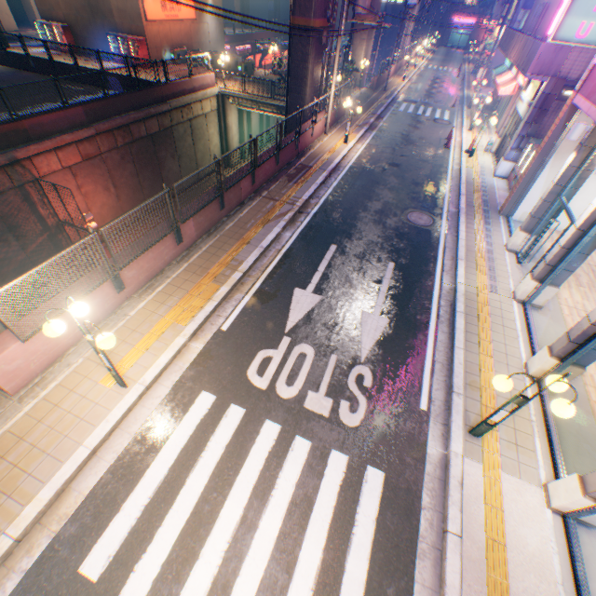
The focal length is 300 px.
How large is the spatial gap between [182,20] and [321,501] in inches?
1534

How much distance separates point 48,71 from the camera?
21.9m

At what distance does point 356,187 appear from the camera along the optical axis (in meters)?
14.3

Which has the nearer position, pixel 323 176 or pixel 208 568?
pixel 208 568

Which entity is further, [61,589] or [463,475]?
[463,475]

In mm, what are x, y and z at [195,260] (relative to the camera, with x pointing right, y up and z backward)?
(-3210, 1177, -9297)

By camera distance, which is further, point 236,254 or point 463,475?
point 236,254

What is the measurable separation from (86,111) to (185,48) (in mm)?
19883

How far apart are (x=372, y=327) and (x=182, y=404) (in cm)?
512

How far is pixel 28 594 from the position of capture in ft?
13.9

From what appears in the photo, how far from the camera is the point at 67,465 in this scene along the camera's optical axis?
521 centimetres

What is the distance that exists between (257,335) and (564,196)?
1050 cm

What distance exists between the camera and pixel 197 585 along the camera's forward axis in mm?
4453

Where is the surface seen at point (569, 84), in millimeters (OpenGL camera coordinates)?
(11728, 9234, -12875)

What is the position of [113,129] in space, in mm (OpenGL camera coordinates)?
(-10507, 9554, -16938)

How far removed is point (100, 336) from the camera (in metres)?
4.80

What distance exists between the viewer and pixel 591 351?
6.25 m

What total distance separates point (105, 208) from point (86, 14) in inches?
874

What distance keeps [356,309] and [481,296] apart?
159 inches

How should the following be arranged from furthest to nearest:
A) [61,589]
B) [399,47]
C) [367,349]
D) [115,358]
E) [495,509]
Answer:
1. [399,47]
2. [367,349]
3. [115,358]
4. [495,509]
5. [61,589]

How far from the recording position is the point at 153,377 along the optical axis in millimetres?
6473

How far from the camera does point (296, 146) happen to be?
15062 millimetres

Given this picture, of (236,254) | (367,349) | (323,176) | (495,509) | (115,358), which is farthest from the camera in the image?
(323,176)
